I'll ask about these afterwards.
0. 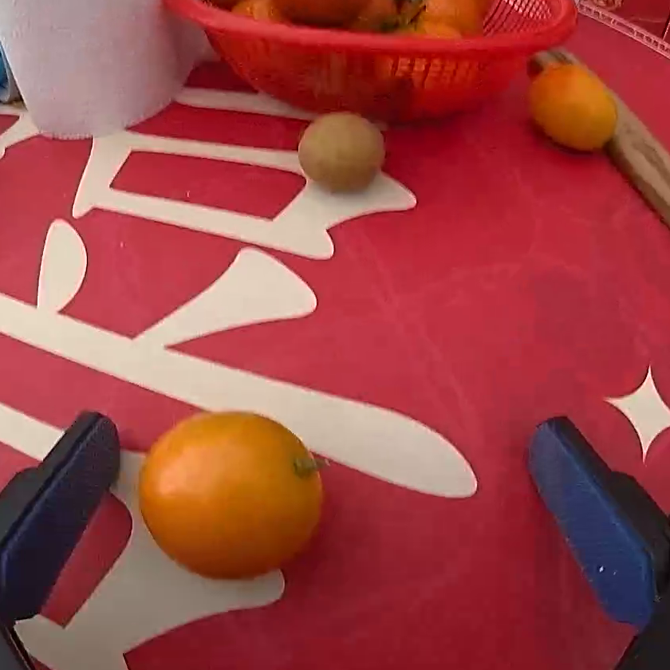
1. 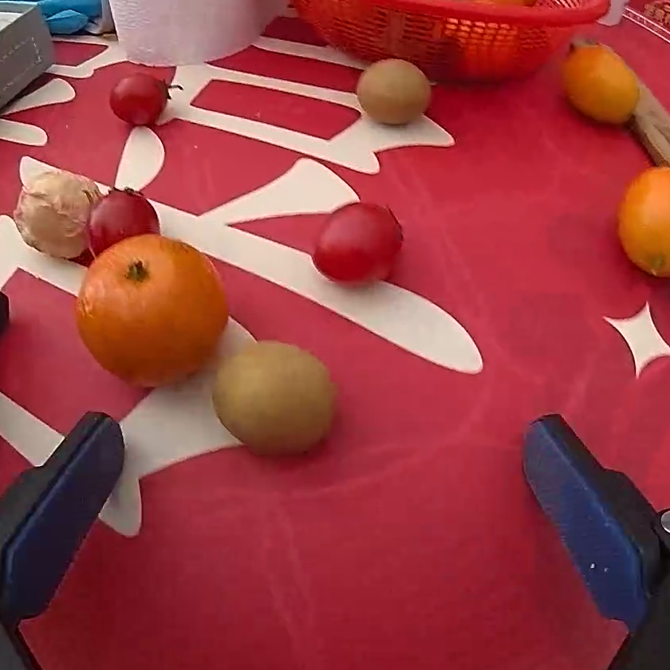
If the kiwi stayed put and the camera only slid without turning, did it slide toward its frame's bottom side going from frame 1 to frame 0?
yes
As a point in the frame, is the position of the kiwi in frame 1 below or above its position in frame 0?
below
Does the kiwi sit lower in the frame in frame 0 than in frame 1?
no
